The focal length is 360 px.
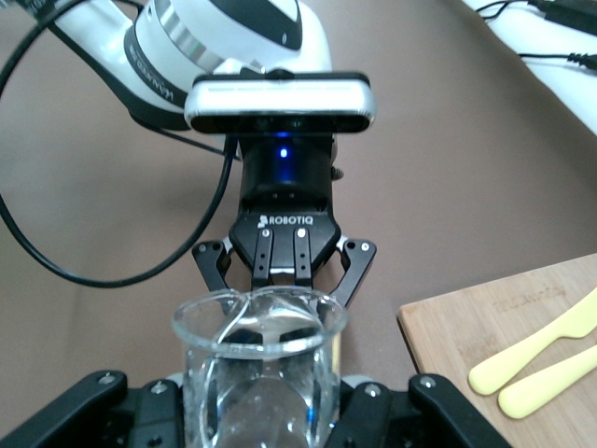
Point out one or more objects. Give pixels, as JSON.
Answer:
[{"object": "glass cup", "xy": [256, 369]}]

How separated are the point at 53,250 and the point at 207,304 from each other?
0.420m

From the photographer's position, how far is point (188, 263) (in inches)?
16.80

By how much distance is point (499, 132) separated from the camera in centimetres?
49.1

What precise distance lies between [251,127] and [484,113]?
1.380ft

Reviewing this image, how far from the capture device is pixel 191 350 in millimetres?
124

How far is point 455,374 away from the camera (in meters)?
0.305

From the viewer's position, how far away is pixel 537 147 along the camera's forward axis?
0.466 m

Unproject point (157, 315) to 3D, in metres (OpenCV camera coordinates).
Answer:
(-0.157, 0.099, 0.393)

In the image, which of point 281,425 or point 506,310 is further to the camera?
point 506,310

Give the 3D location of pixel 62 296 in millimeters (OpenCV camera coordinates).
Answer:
(-282, 83, 422)

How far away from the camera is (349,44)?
2.182 feet

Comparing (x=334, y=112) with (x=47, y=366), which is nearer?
(x=334, y=112)

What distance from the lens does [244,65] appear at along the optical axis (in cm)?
28.3

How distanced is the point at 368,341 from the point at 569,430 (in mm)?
164

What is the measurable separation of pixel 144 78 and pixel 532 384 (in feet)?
1.330

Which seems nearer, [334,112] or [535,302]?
[334,112]

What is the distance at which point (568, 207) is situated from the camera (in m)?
0.407
